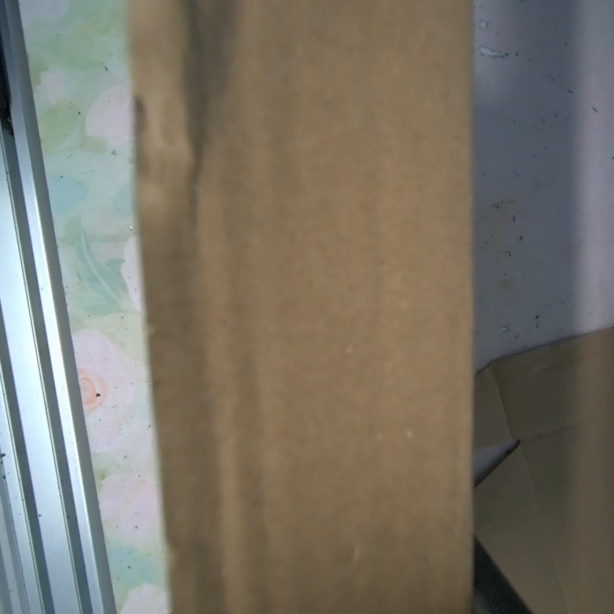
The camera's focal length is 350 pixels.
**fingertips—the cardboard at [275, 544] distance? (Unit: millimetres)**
36 millimetres

